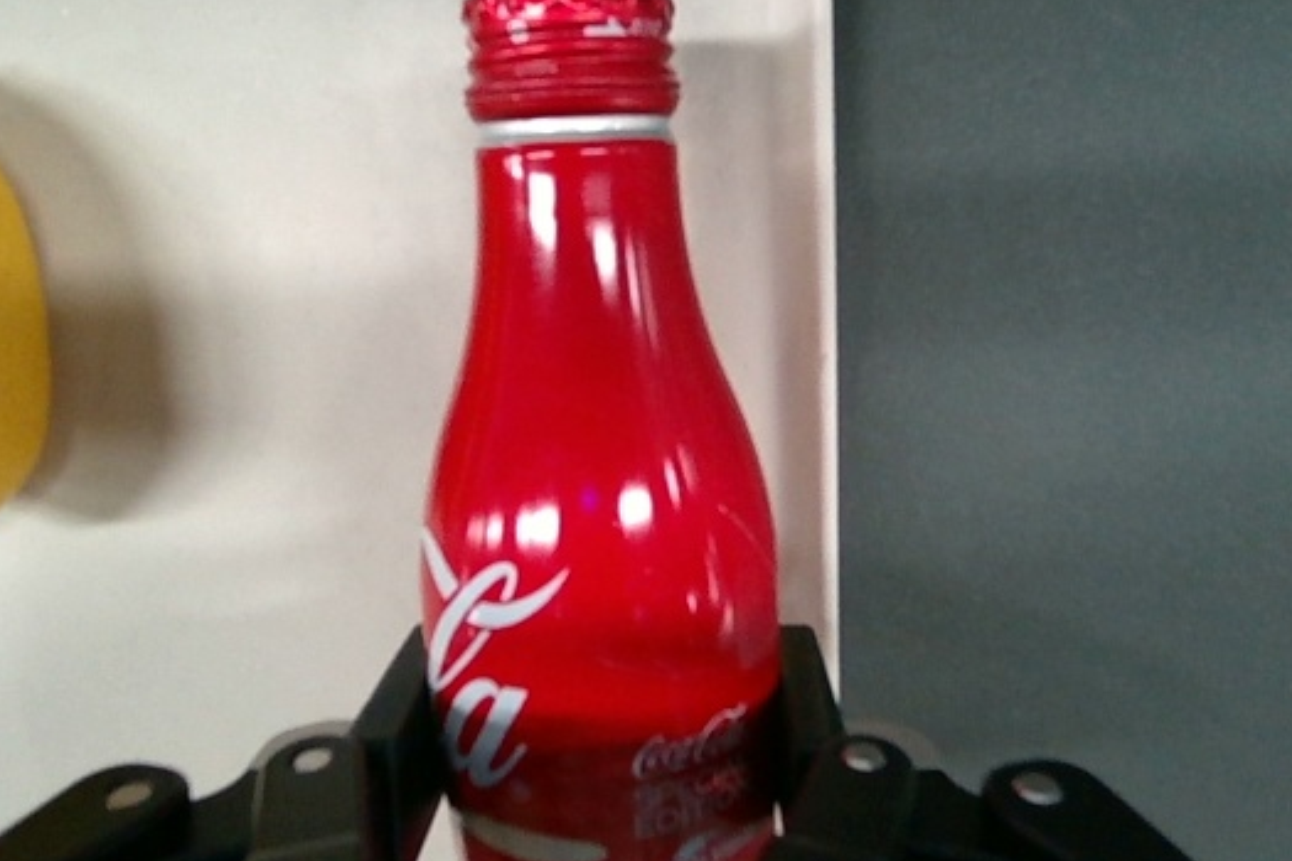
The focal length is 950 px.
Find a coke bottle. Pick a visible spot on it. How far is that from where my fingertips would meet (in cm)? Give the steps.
Where the fingertips would meet: at (602, 671), depth ~ 15.5 cm
Coke bottle: at (594, 493), depth ~ 11.0 cm
Ahead = object depth - fingertip depth = 11.0 - 15.5 = -4.5 cm
Right of the fingertips ~ 0.2 cm
Down from the fingertips ~ -3.6 cm
Total distance = sqrt(ahead**2 + right**2 + down**2) = sqrt((-4.5)**2 + 0.2**2 + (-3.6)**2) = 5.8 cm
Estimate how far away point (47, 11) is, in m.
0.17
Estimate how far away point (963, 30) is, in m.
0.17
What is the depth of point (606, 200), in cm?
11.2
